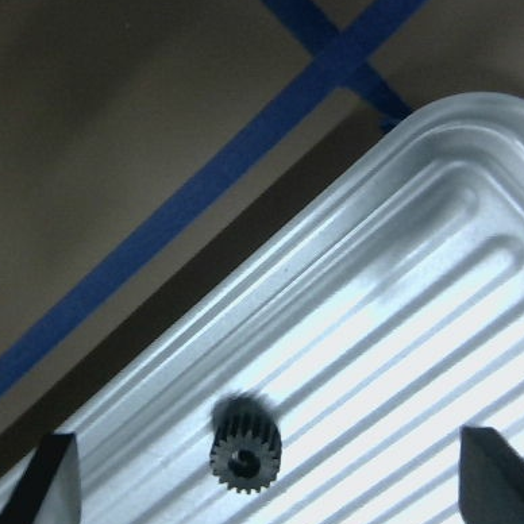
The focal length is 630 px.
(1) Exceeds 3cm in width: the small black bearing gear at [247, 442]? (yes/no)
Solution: no
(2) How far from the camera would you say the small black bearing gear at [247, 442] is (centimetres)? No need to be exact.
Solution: about 19cm
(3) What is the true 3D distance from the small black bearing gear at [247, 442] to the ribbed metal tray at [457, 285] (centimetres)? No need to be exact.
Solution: about 8cm
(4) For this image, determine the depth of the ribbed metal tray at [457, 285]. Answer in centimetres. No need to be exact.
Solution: about 18cm
